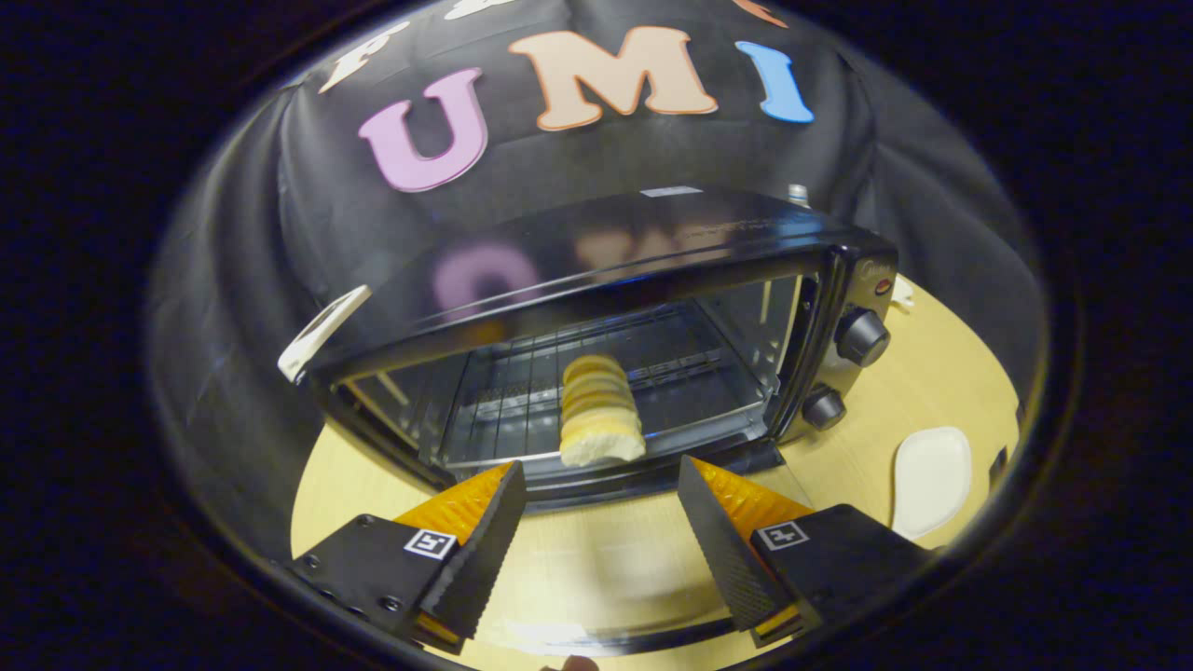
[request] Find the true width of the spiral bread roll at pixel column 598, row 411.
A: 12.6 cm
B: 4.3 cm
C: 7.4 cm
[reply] B: 4.3 cm
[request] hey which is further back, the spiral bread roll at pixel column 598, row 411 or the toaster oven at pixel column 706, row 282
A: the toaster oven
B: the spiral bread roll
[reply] B: the spiral bread roll
